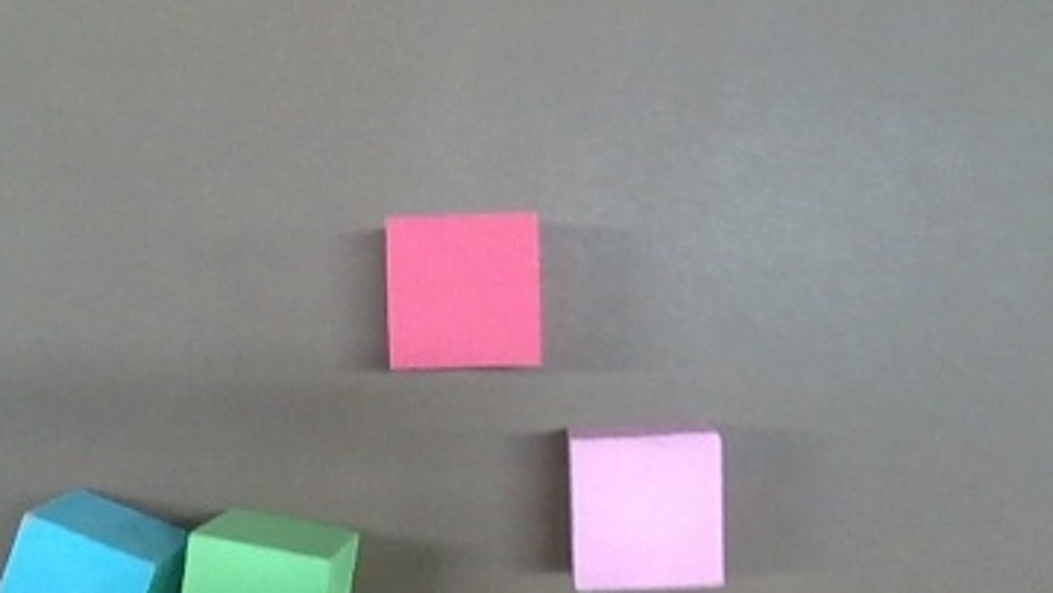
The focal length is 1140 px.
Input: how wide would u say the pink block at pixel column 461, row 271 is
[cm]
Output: roughly 6.0 cm
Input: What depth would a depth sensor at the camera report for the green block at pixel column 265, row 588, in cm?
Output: roughly 45.6 cm
